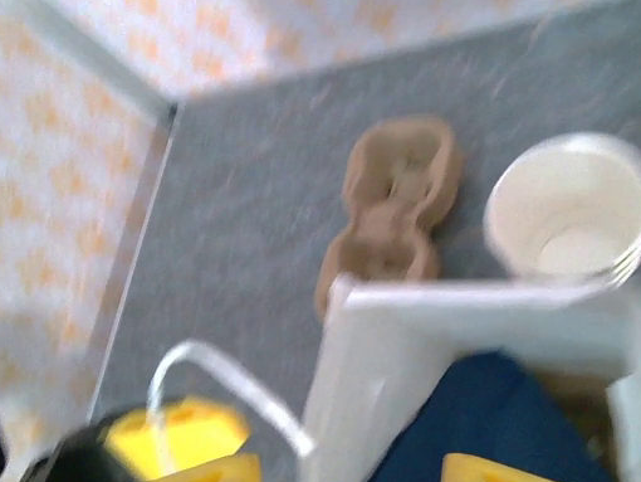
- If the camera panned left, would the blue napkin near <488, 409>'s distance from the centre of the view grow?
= yes
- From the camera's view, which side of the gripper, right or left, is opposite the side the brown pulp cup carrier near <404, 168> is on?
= left
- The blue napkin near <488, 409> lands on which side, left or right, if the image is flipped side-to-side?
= left
